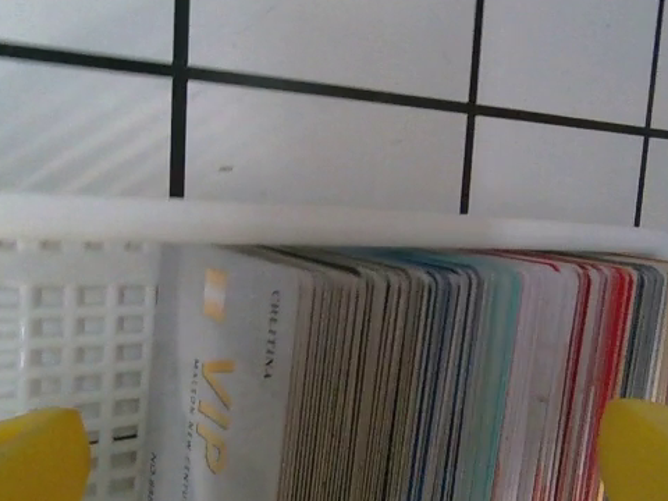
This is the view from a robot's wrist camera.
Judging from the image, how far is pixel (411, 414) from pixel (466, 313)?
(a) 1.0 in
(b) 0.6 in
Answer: a
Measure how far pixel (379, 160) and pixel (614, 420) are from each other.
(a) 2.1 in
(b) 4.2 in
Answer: b
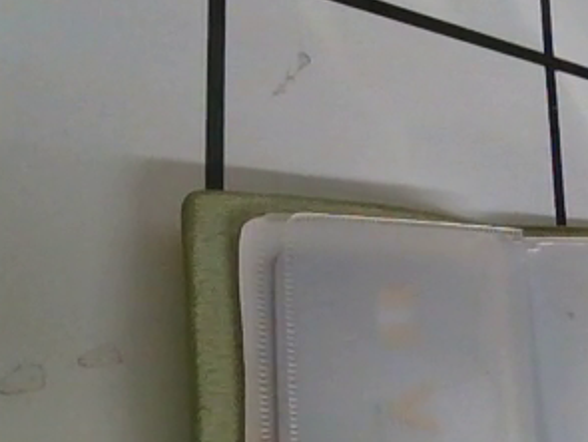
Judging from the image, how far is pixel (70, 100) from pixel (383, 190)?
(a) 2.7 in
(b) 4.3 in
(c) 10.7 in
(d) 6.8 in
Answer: a
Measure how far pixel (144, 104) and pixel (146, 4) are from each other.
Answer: 0.8 in.
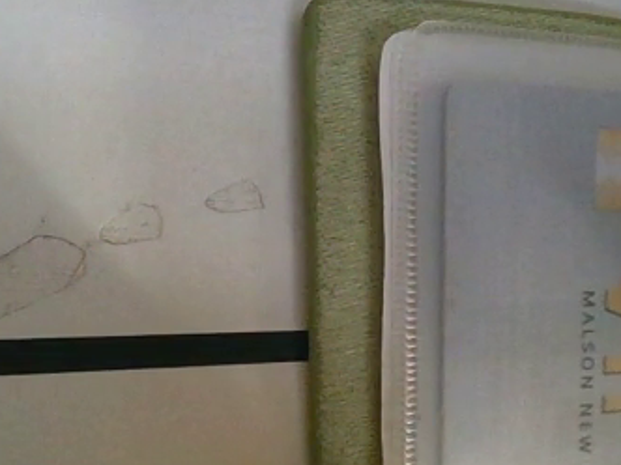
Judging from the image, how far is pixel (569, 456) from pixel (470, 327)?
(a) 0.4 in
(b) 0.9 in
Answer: b
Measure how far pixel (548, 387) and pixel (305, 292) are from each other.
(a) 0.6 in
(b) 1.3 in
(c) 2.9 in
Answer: b
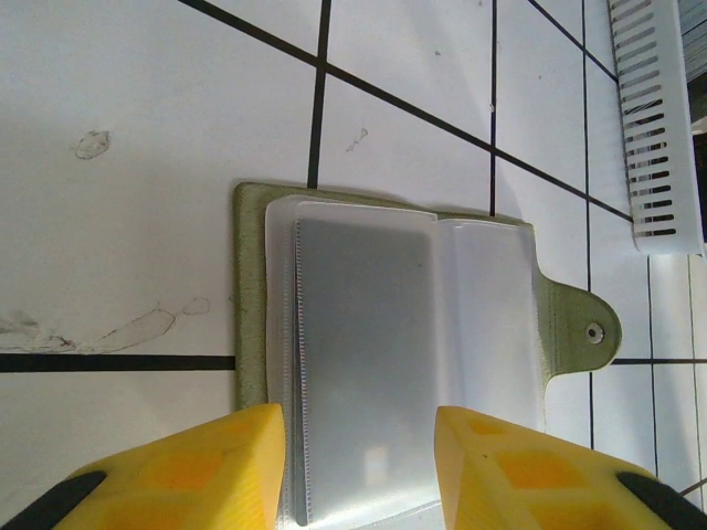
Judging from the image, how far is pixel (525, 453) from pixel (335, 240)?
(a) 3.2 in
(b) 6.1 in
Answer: a
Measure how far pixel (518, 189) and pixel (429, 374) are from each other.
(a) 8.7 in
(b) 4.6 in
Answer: b
